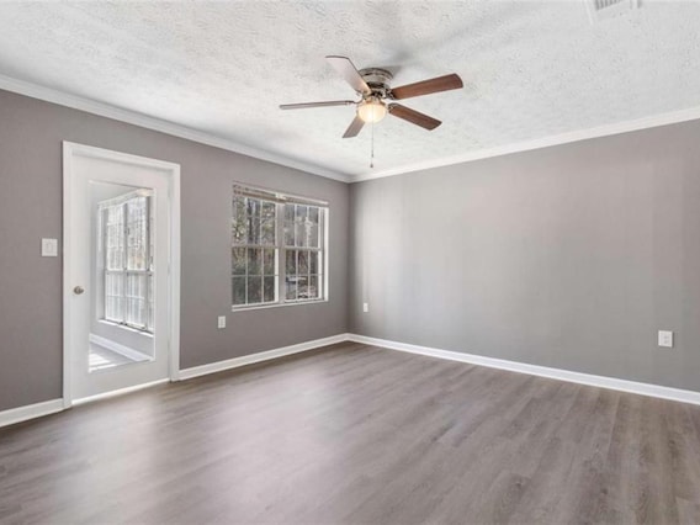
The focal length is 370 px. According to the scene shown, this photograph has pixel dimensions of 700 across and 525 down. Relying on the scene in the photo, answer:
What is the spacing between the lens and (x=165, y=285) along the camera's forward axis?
3.64 m

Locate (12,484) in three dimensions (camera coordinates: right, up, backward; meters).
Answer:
(-1.74, -1.15, -1.98)

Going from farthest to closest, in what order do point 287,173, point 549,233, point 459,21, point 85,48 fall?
point 287,173
point 549,233
point 85,48
point 459,21

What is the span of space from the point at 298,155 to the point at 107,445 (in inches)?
132

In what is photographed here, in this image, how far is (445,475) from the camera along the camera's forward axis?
79.3 inches

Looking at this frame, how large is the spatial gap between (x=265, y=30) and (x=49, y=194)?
215 centimetres

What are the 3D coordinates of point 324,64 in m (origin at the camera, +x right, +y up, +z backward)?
(-0.16, 1.29, -2.40)

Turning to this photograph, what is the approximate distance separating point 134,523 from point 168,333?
7.21 ft

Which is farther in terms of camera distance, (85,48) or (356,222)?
(356,222)

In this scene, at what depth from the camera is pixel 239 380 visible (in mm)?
3656

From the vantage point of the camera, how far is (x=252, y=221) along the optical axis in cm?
443

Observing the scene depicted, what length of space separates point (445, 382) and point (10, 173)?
3.93 meters

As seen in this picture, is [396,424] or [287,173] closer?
[396,424]

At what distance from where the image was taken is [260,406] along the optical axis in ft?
9.84

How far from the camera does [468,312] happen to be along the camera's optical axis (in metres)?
4.29

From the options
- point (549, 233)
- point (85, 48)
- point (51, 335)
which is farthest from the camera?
point (549, 233)

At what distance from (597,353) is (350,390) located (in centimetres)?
239

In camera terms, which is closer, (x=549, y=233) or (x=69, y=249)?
(x=69, y=249)

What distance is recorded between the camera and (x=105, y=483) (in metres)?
1.97

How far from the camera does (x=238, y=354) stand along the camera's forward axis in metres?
4.18

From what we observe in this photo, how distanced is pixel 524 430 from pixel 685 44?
260 cm

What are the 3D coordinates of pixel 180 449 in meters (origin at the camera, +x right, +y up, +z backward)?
(-1.04, -1.16, -2.32)

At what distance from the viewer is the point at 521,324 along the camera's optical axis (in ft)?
12.8
